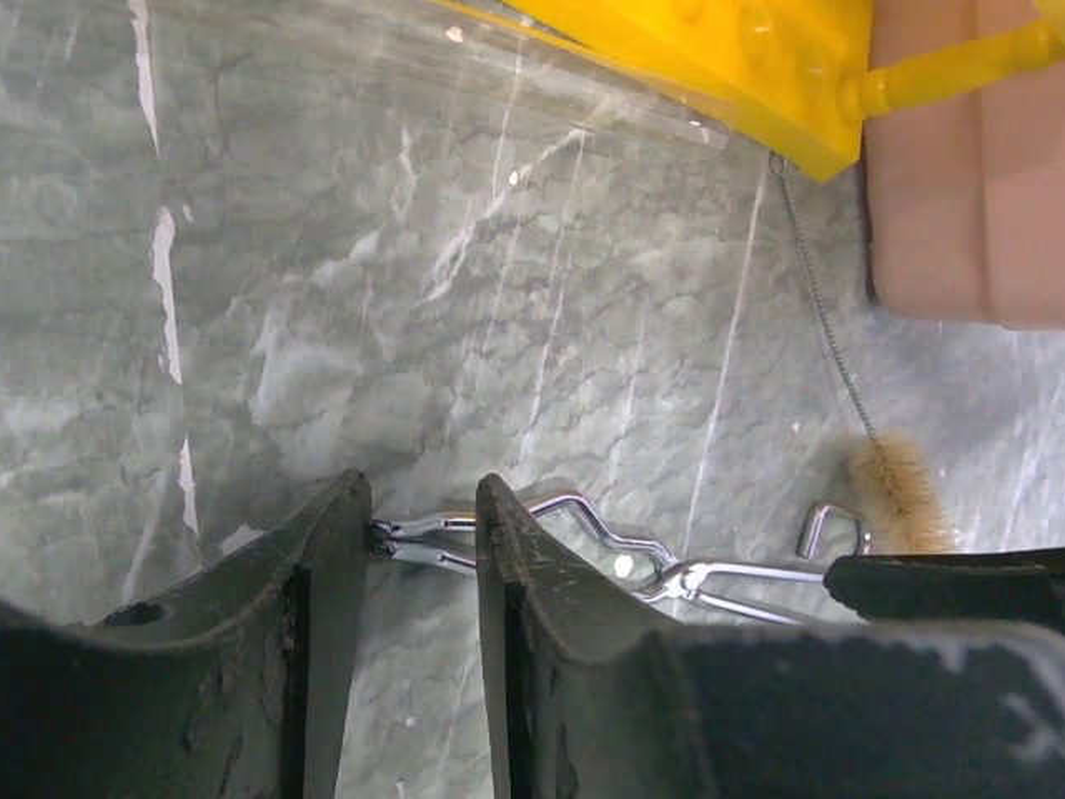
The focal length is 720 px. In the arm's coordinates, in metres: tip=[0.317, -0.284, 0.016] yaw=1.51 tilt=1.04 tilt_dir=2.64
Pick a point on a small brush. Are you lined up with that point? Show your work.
Small brush: pixel (902, 508)
Spot straight below the gripper: (391, 483)
Gap right in the image ≈ 0.212 m
Gap up in the image ≈ -0.019 m
Image right, in the arm's axes = (cos(yaw), sin(yaw)) = (cos(1.51), sin(1.51)) = (0.061, 0.998)
Image up, in the arm's axes = (-sin(yaw), cos(yaw)) = (-0.998, 0.061)
Move = gap right × image right + gap up × image up = 0.212 × (0.061, 0.998) + (-0.019) × (-0.998, 0.061) = (0.032, 0.210) m
Target = tip + move = (0.317, -0.284) + (0.032, 0.210) = (0.349, -0.074) m
Length of the move = √(0.032² + 0.210²) = 0.212 m
Lined up (within 0.02 m)? 0.212 ≥ 0.02, so no
